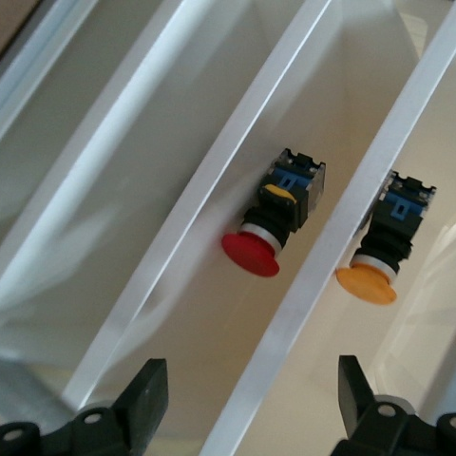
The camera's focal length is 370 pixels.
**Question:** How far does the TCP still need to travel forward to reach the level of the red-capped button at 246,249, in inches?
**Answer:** 1.8 in

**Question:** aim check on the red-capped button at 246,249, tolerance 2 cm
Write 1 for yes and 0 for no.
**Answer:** 0

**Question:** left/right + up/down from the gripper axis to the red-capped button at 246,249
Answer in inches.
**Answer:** left 0.3 in, then up 1.9 in

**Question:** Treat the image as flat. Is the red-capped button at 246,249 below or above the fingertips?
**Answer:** above

